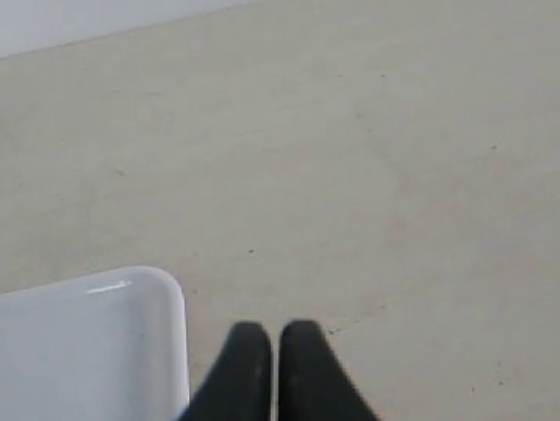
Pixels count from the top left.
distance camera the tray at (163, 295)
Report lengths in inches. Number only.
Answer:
15.2
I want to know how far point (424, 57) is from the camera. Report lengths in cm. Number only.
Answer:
52.7
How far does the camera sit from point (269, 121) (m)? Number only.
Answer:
0.497
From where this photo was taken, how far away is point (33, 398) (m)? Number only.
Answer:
0.348
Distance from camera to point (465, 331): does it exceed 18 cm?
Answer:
yes
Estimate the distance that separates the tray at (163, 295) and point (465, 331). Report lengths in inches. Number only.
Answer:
5.8
